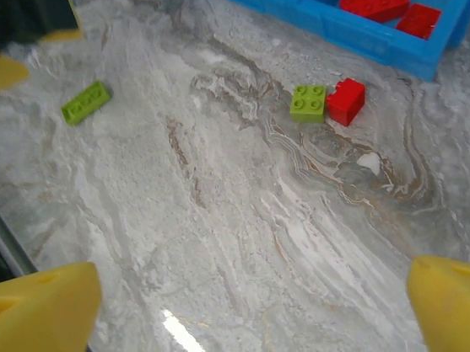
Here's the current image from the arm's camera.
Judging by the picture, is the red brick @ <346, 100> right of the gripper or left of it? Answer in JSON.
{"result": "right"}
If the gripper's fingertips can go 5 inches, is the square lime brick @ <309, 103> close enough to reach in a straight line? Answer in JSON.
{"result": false}
